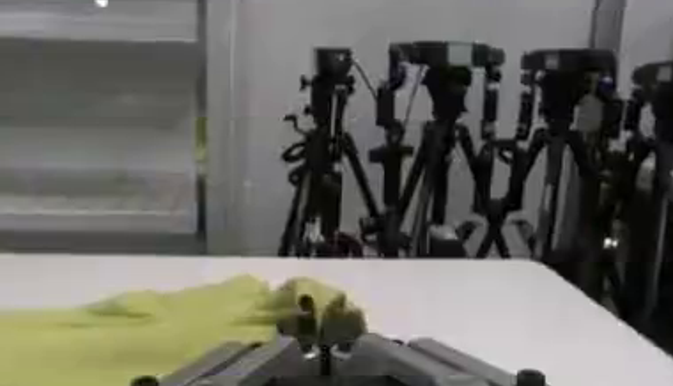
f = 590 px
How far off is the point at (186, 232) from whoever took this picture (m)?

I'd say 1.11m.

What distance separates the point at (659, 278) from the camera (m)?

I'd say 1.35m.

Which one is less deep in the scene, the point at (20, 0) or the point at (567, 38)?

Closer: the point at (20, 0)

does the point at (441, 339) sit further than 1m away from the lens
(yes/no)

no

